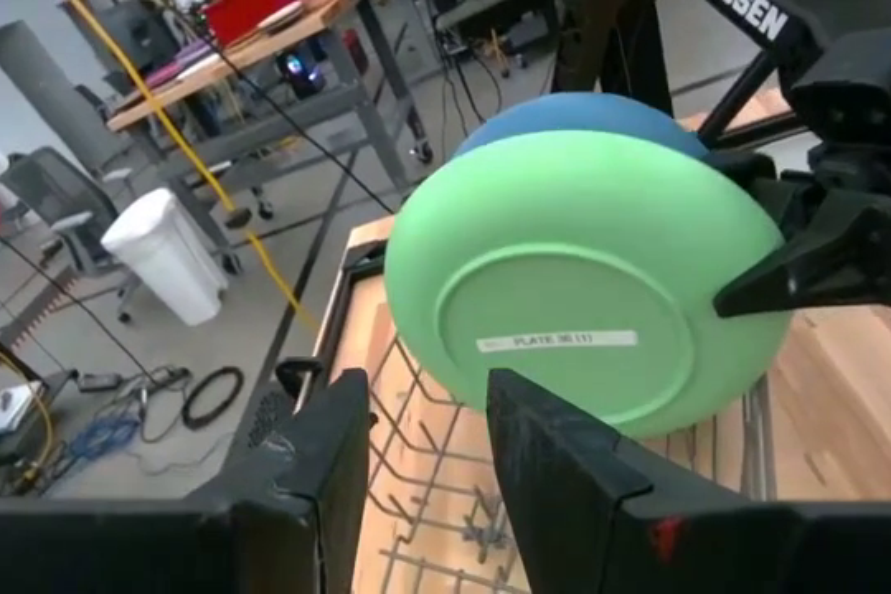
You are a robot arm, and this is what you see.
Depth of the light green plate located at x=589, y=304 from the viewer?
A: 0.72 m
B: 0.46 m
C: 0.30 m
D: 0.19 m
C

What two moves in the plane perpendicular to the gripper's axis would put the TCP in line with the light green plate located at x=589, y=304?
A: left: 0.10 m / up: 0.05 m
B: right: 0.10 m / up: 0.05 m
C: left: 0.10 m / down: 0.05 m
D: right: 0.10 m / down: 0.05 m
D

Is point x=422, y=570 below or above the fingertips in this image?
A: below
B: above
A

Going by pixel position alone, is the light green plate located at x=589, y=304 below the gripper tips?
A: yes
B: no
B

